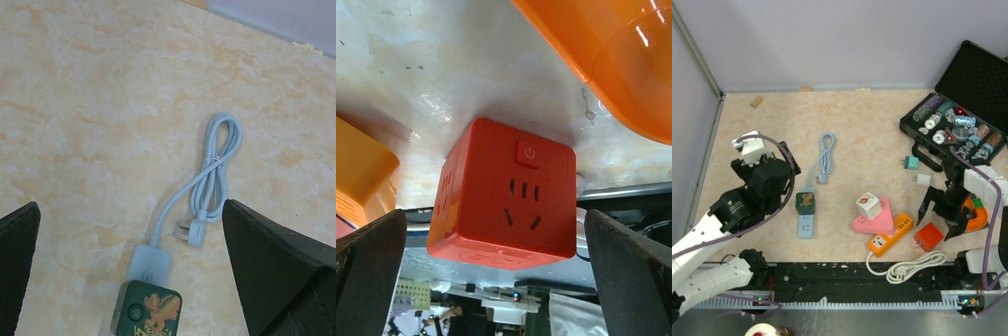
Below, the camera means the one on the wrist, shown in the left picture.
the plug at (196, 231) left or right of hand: right
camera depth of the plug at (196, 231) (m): 0.375
